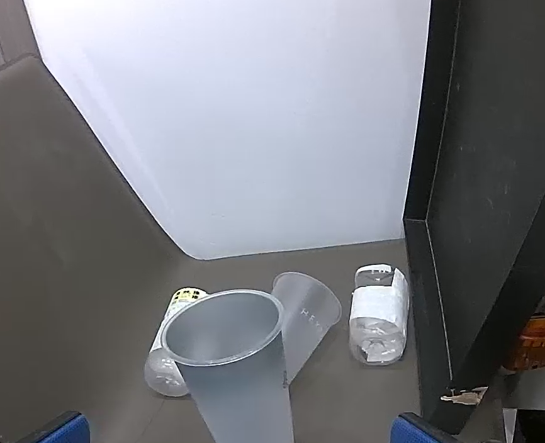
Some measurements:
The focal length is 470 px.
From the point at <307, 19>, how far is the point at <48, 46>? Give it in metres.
Roughly 0.331 m in a straight line.
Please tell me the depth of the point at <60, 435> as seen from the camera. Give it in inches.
3.8 in from the camera.
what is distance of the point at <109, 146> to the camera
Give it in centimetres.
Close to 61.4 cm.
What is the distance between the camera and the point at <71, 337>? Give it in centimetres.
Depth: 45.1 cm.
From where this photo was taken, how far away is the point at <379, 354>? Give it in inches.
Depth: 15.9 in.
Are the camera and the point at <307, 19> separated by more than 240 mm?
yes
